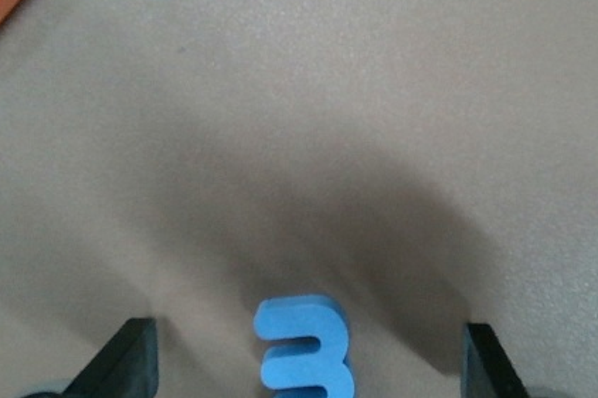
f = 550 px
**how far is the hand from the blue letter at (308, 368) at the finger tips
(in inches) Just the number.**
0.8

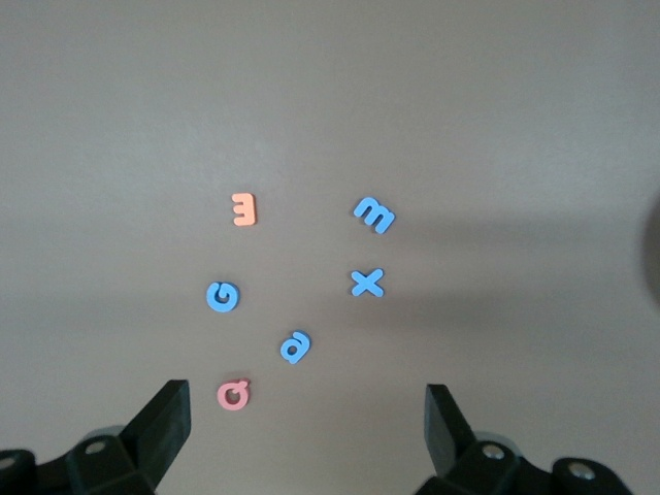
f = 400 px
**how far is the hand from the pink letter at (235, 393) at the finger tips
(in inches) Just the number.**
11.8

